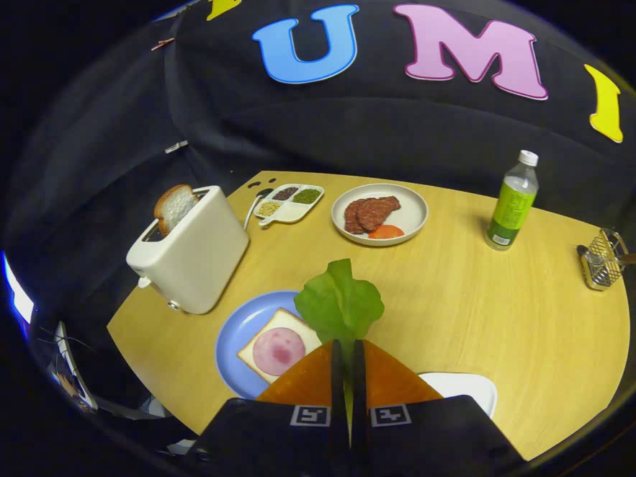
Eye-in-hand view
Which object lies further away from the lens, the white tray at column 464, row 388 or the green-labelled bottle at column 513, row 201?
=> The green-labelled bottle.
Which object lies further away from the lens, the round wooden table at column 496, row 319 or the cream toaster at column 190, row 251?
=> The cream toaster.
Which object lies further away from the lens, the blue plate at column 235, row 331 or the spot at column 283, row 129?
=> The spot at column 283, row 129.
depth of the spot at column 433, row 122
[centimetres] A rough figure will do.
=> Roughly 47 centimetres.
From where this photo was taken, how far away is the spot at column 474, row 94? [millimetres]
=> Roughly 361 millimetres.
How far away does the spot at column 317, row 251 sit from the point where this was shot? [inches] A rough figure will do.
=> Roughly 18 inches.
